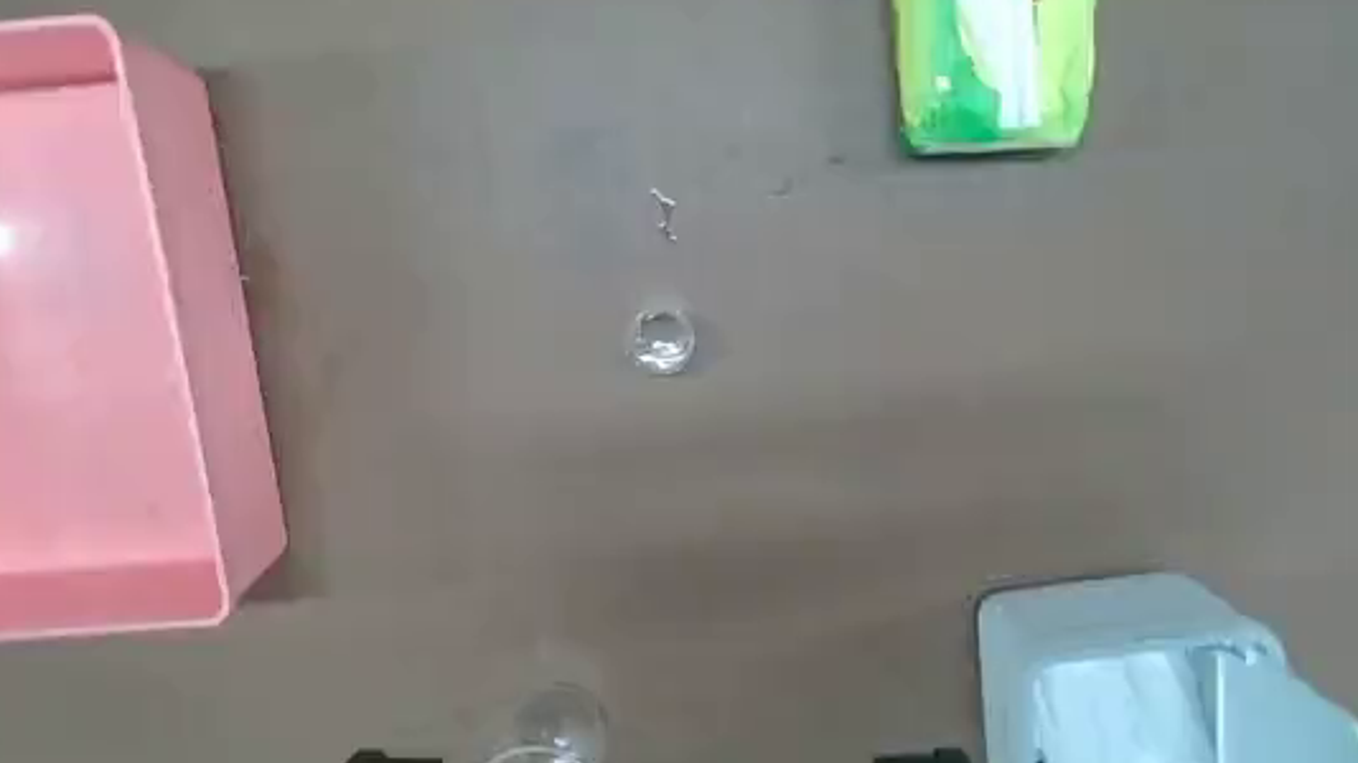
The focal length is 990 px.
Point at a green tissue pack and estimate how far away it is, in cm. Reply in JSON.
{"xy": [993, 13], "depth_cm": 51.6}
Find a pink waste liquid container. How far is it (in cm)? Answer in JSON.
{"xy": [214, 329], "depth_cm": 55.7}
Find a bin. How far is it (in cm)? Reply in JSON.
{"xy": [1120, 736], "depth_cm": 62.0}
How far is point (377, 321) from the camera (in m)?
0.613
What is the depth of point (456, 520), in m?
0.642
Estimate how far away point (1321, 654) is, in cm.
66.5
